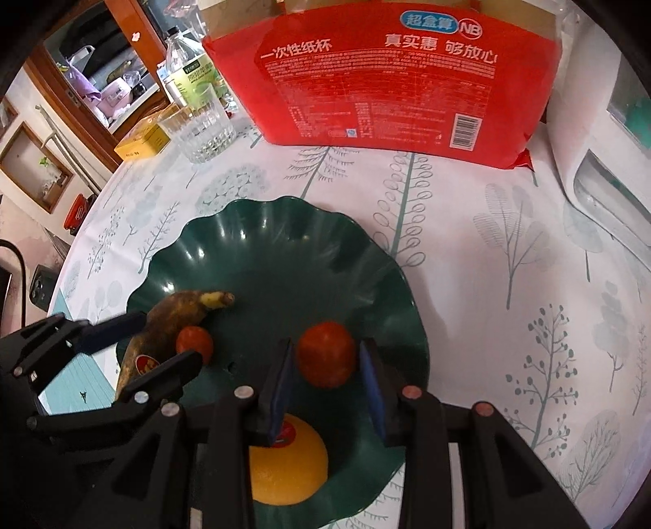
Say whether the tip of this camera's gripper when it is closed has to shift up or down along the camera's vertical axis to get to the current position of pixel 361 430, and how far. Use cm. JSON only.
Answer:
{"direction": "down", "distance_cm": 4.7}

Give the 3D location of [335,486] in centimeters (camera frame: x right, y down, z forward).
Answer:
(0.5, 11.6, 10.4)

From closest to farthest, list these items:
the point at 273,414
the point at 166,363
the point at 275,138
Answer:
the point at 273,414, the point at 166,363, the point at 275,138

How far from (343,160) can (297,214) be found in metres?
0.09

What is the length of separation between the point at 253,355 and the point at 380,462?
0.10 metres

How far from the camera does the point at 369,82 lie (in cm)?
13.8

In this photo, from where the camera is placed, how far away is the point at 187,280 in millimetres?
187

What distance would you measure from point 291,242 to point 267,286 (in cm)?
3.5

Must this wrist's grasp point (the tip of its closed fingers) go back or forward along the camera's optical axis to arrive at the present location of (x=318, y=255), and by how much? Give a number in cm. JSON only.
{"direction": "forward", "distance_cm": 3.6}

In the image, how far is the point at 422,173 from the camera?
0.19 meters

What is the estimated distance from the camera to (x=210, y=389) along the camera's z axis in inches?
5.95

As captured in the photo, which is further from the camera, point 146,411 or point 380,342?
point 380,342

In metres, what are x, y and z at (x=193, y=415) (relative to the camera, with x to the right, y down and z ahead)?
(-0.046, 0.047, 0.068)

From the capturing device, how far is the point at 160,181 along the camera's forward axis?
0.936 feet

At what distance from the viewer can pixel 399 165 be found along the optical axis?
0.659 feet

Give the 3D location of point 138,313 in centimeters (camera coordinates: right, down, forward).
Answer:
(-12.9, 2.3, 13.4)

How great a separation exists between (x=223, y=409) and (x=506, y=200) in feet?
0.79

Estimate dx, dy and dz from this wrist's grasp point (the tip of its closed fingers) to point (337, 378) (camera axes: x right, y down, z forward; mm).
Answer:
(5, 14, -7)

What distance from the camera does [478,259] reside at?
15.4cm

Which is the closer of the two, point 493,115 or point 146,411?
point 146,411

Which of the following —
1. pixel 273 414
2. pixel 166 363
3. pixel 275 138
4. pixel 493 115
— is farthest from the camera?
pixel 275 138

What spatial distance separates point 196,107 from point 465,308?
33.3 centimetres

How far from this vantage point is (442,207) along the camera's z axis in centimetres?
17.6

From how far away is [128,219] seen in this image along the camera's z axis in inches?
10.72

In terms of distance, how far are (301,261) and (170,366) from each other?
10.7 cm

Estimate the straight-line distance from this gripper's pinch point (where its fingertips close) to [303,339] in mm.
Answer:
14

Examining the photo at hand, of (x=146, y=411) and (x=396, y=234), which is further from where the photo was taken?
(x=396, y=234)
